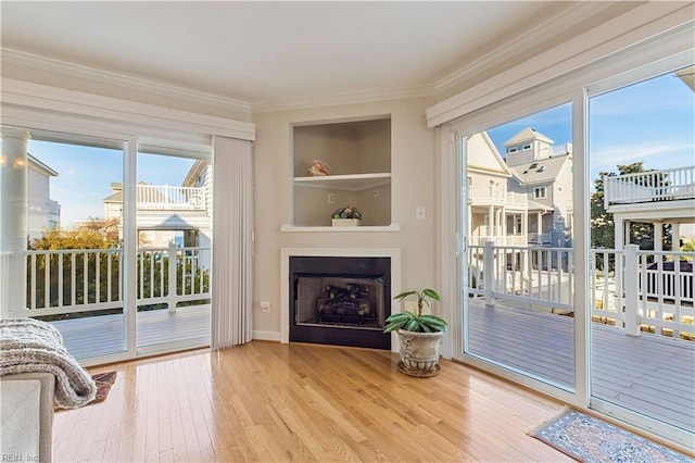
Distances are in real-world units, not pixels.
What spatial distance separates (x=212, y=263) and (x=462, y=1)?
105 inches

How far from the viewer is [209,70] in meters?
2.55

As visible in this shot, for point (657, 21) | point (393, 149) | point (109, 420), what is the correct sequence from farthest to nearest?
point (393, 149)
point (109, 420)
point (657, 21)

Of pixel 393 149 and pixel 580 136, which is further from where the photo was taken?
pixel 393 149

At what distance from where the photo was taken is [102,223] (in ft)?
9.02

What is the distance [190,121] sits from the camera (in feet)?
9.38

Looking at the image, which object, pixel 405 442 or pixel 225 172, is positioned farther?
pixel 225 172

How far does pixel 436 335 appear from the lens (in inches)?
93.4

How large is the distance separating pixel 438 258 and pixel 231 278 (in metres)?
1.86

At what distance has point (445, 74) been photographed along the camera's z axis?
2592mm

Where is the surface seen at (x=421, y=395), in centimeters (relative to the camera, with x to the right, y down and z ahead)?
(47, 103, 210)

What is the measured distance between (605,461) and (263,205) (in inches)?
115

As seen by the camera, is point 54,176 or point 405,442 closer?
point 405,442

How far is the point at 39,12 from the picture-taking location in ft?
6.16

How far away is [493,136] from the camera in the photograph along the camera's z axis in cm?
252

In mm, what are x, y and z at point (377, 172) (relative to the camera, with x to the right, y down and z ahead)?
(319, -632, 3549)

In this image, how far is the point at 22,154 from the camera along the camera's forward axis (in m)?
2.47

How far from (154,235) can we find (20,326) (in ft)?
6.47

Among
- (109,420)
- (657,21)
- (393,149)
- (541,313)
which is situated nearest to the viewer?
(657,21)

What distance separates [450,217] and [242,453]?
2105 mm

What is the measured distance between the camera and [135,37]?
83.4 inches

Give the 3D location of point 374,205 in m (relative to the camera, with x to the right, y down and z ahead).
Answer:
(0.28, -0.27, 3.55)

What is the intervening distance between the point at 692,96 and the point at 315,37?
2.02m
